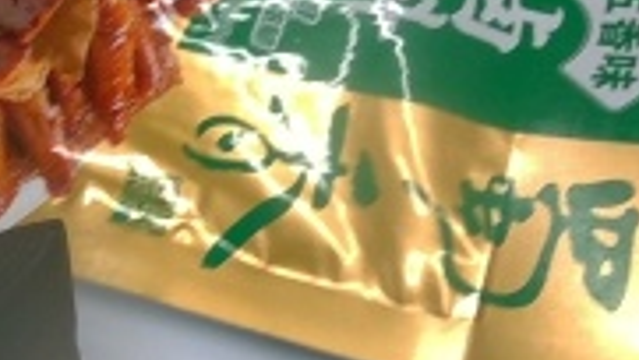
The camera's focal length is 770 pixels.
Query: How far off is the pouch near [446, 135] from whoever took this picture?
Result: about 167 mm
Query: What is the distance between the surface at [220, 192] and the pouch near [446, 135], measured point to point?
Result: about 51 mm
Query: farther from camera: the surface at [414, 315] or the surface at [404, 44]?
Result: the surface at [404, 44]
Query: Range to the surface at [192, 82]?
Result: about 179 mm
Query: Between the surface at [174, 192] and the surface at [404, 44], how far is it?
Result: about 62 mm
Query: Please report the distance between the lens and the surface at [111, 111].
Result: about 179 mm
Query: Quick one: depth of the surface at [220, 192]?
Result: about 168 mm
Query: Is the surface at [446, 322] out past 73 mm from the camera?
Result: yes
